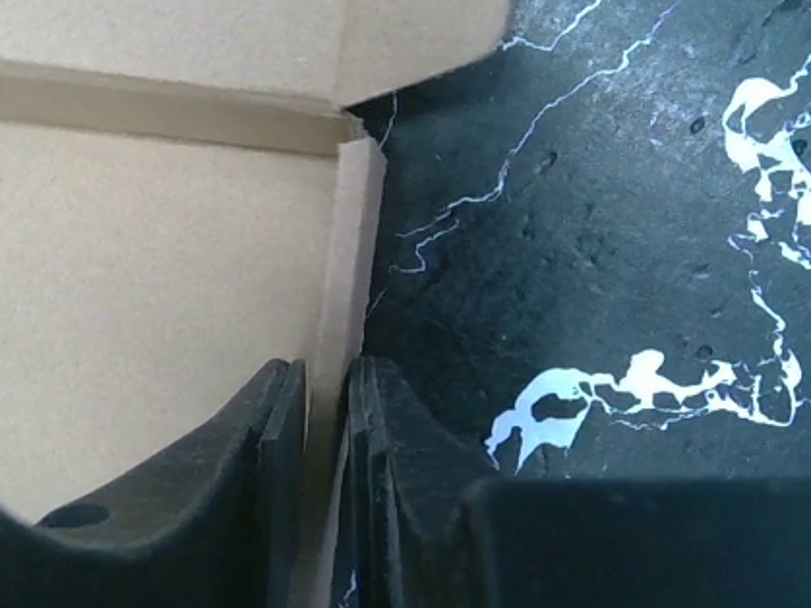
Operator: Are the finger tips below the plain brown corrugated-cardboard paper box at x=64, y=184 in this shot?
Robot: yes
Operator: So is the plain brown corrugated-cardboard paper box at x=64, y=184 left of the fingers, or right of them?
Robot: left
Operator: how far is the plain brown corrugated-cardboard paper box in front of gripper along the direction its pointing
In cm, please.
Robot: 3.9 cm
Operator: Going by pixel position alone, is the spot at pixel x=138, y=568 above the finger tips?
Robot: no
